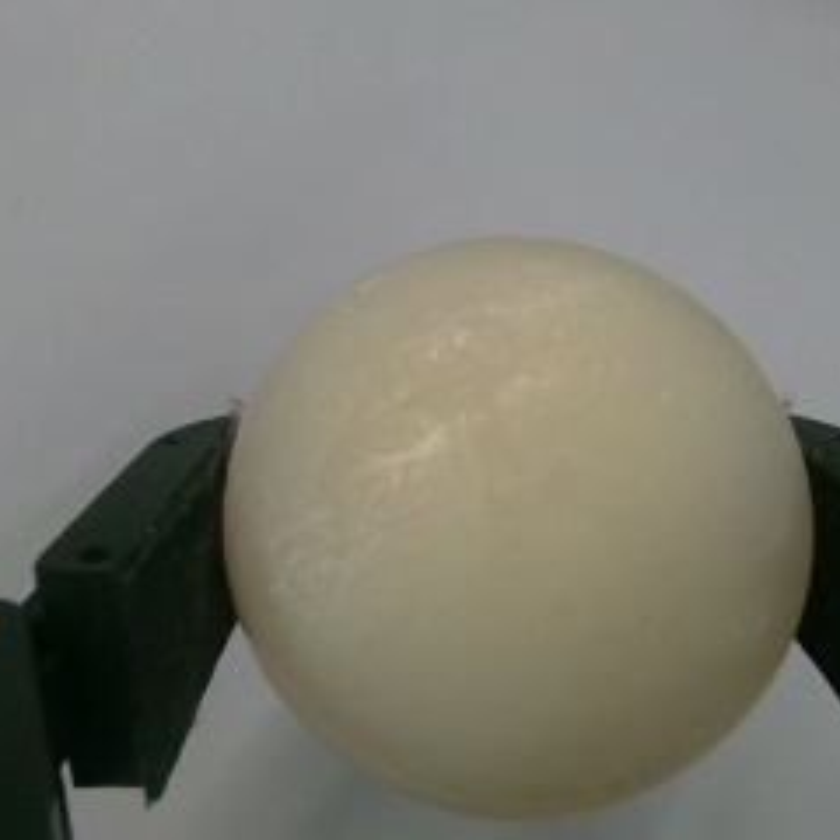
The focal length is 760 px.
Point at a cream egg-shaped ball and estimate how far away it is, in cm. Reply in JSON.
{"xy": [519, 516], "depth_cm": 7.2}
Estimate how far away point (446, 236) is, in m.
0.204
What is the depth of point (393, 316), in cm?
8.1
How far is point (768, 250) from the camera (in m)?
0.201
